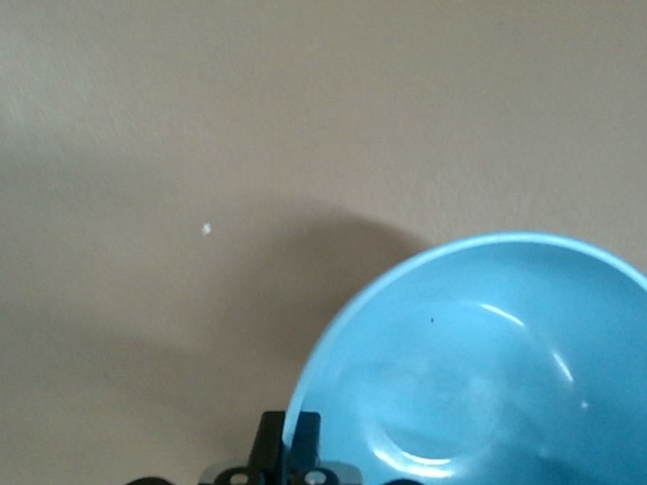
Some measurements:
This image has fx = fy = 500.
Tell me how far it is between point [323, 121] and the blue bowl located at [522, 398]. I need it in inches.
Approx. 5.3 in
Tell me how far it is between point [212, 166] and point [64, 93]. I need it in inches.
Approx. 2.5 in
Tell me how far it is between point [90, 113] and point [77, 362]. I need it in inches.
Approx. 3.9 in
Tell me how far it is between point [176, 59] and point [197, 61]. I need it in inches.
Approx. 0.3 in
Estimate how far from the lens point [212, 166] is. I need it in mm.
Approx. 204 mm
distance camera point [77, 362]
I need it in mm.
Approx. 200 mm
